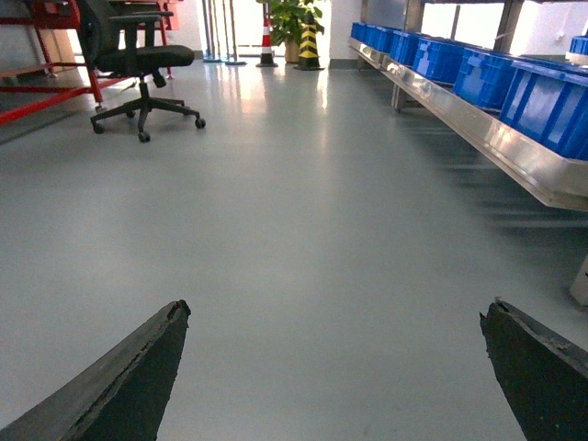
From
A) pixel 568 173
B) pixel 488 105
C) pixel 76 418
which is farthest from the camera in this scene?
pixel 488 105

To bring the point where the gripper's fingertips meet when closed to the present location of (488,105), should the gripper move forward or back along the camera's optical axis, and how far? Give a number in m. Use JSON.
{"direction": "forward", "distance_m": 1.124}

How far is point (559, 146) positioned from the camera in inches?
32.71

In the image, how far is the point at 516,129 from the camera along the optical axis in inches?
39.22

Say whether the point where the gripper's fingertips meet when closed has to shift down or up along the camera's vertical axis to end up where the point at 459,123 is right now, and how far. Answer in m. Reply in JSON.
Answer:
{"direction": "up", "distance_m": 0.384}

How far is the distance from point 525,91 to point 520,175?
0.786 feet

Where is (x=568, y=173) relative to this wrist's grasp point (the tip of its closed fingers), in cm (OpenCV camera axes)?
(55.7, -14.1, 67.1)

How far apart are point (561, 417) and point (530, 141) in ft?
3.233

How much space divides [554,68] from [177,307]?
110.8 centimetres

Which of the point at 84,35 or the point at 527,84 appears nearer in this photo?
the point at 527,84

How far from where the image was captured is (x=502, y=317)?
9.1 cm

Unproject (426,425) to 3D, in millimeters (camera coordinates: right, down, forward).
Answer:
(227, 351, 656)

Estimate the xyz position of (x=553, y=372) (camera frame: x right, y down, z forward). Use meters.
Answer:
(0.052, 0.029, 0.075)

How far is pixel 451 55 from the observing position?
1.550 meters

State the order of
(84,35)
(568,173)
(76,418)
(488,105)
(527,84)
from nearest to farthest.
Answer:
(76,418), (568,173), (527,84), (488,105), (84,35)

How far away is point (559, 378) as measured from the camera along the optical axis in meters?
0.074

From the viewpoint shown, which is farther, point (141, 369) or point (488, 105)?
point (488, 105)

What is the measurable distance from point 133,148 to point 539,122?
5.999 feet

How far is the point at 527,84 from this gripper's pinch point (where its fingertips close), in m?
1.107

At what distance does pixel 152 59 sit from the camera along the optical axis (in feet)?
6.488

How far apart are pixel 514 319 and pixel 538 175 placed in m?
0.922

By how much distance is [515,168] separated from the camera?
934 millimetres

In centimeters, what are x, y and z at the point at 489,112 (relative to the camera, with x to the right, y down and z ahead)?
(59.1, -36.5, 114.5)

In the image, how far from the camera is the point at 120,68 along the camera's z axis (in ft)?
6.395

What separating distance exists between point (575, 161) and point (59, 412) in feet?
3.147

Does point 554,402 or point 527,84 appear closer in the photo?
point 554,402

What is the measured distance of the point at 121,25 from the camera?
193.6cm
